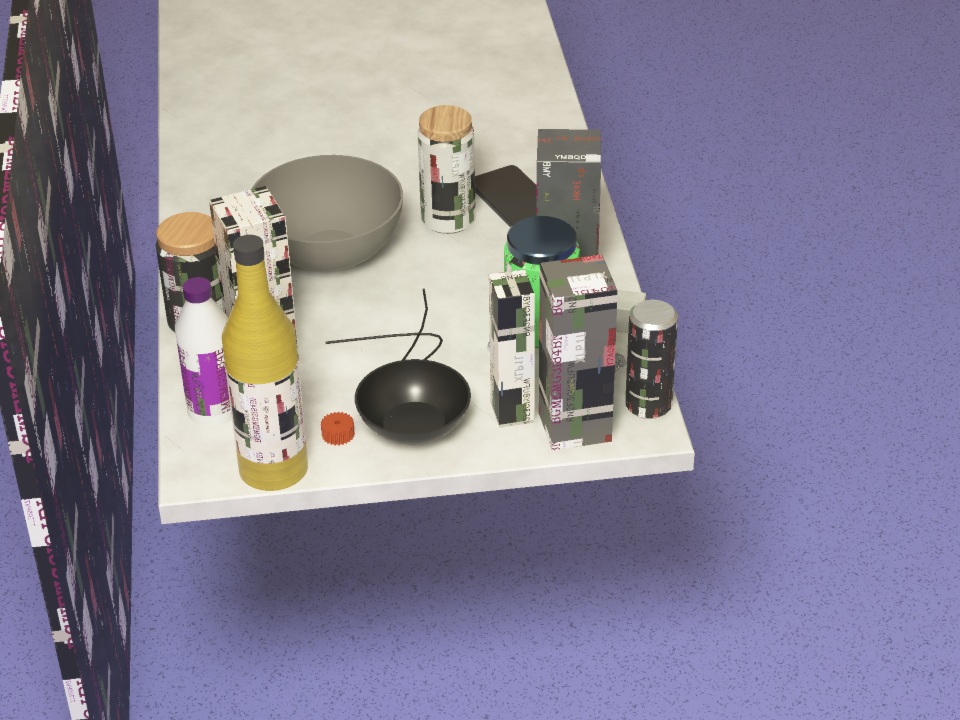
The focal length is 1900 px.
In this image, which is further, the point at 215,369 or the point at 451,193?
the point at 451,193

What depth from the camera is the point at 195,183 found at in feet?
8.231

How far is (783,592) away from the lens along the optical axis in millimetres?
2806

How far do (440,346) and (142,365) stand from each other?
44.84 inches

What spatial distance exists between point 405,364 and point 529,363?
0.159 meters

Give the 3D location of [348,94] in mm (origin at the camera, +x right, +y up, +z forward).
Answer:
(-186, 375, 2677)

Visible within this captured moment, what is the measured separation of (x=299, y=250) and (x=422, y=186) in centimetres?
19.8

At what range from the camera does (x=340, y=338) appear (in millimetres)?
2249

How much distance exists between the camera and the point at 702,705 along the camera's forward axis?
2.641m

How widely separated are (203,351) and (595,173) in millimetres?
496

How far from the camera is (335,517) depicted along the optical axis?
2944 mm

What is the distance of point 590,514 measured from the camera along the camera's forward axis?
2.940 meters

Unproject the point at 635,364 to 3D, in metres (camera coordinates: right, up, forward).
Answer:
(0.171, -0.005, 2.083)

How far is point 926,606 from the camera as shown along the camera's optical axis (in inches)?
109.44

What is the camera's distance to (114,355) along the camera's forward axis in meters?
2.914

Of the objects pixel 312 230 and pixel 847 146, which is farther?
pixel 847 146

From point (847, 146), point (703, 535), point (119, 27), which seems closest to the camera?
point (703, 535)
